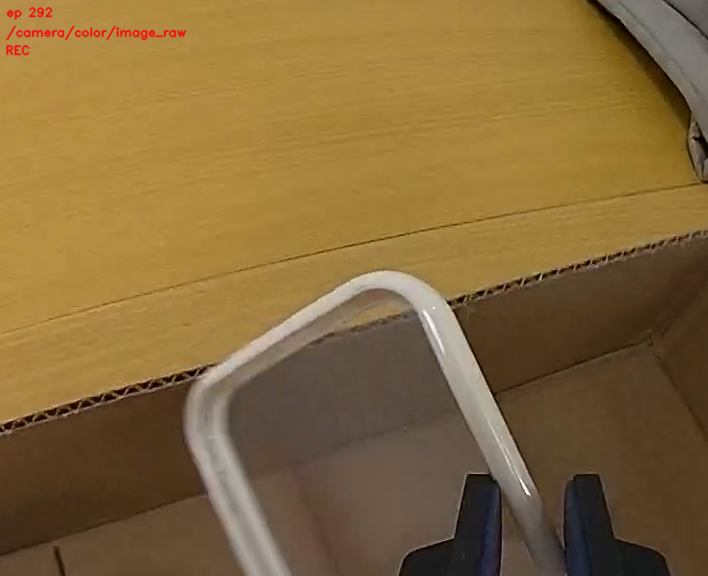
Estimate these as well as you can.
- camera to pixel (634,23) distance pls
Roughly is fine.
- around 17 in
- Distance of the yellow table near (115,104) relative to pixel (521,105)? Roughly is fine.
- around 10 in
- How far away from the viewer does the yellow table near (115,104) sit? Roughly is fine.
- around 13 in
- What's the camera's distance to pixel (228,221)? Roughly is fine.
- around 12 in
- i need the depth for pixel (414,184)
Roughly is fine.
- around 13 in
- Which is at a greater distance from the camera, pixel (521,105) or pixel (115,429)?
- pixel (521,105)
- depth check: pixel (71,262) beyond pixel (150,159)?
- no
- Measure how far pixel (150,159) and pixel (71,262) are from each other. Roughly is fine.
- around 3 in
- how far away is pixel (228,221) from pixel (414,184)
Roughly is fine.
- around 4 in
